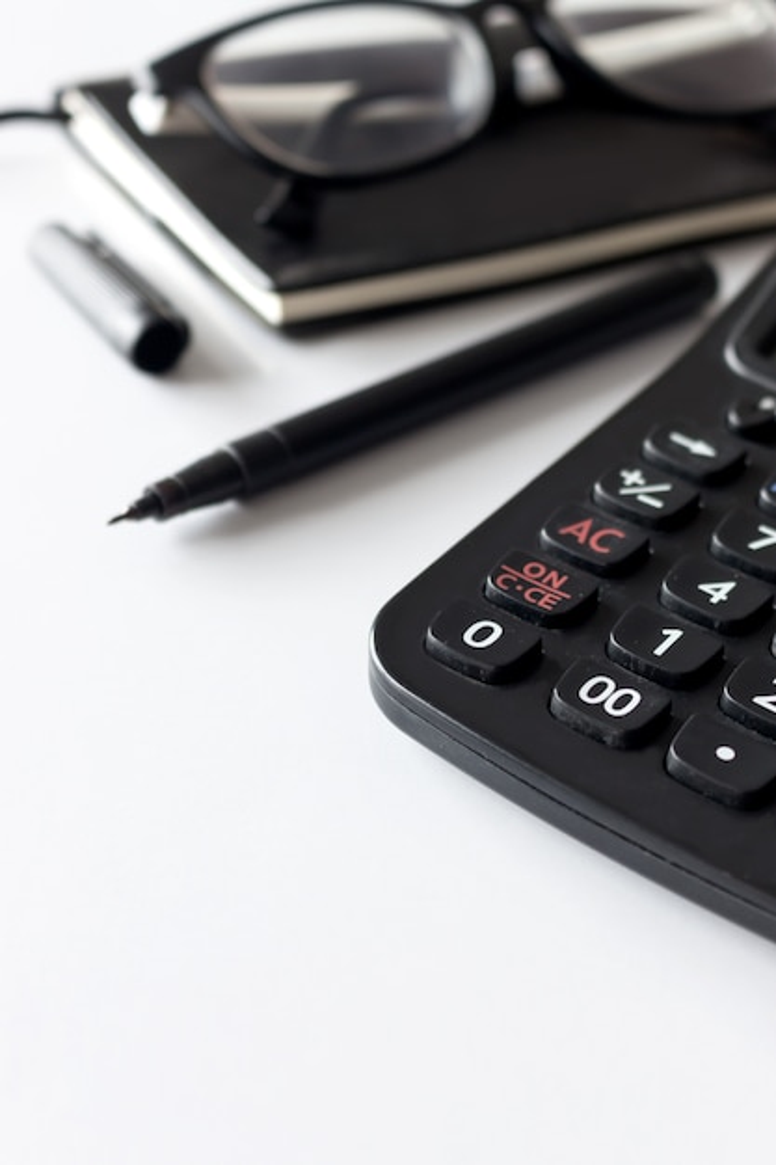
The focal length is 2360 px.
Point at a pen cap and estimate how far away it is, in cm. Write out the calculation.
Pixel: (112, 298)
Opposite edges: (40, 229), (177, 358)
Apparent size = √((177 - 40)² + (358 - 229)²) = 188 px
Real size ≈ 3.4 cm
Depth = focal length × real size / apparent size = 2360 × 3.4 / 188 = 42.7 cm
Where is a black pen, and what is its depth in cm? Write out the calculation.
Pixel: (428, 389)
Opposite edges: (110, 523), (713, 272)
Apparent size = √((713 - 110)² + (523 - 272)²) = 653 px
Real size ≈ 11.1 cm
Depth = focal length × real size / apparent size = 2360 × 11.1 / 653 = 40.1 cm
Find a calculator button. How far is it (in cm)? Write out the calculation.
Pixel: (607, 704)
Opposite edges: (555, 687), (661, 723)
Apparent size = √((661 - 555)² + (723 - 687)²) = 112 px
Real size ≈ 1.6 cm
Depth = focal length × real size / apparent size = 2360 × 1.6 / 112 = 33.7 cm
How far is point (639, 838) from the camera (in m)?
0.319
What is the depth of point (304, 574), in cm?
37.3
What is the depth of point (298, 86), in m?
0.455
